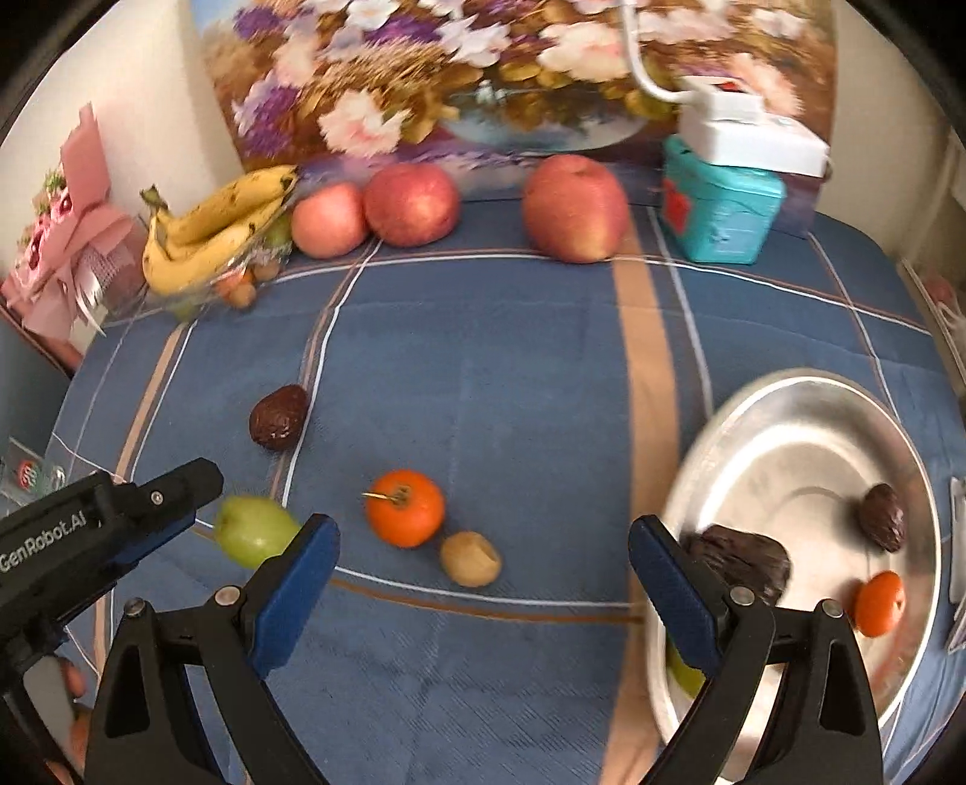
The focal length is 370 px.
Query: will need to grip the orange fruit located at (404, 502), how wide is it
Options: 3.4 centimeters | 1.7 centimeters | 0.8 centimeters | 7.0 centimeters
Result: 3.4 centimeters
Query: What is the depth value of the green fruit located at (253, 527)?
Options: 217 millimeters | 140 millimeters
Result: 140 millimeters
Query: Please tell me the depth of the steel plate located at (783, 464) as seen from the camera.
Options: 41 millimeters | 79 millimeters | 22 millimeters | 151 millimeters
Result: 151 millimeters
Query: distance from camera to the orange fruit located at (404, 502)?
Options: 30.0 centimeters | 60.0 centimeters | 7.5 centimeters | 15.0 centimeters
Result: 15.0 centimeters
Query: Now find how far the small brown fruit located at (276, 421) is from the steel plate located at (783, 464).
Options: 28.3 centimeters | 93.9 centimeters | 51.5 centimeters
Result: 28.3 centimeters
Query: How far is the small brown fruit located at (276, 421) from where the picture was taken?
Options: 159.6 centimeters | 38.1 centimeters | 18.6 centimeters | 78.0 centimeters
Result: 18.6 centimeters
